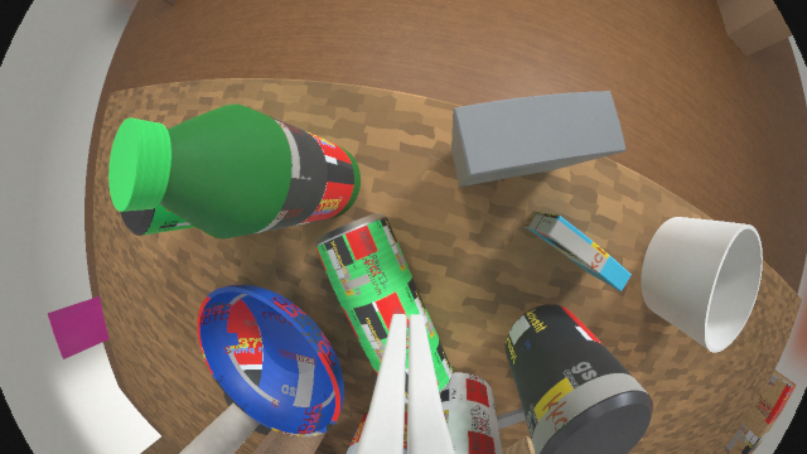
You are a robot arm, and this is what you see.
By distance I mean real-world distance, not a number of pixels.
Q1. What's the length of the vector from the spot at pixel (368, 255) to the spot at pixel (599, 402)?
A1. approx. 6 inches

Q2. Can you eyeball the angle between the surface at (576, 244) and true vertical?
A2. approx. 89°

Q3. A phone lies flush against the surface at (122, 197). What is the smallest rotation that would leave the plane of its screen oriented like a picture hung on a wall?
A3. approx. 89°

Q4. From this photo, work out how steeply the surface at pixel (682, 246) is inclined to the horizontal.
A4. approx. 89°

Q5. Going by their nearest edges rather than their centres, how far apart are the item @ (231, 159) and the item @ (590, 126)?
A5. approx. 3 inches

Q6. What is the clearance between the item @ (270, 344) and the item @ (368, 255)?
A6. approx. 1 inch

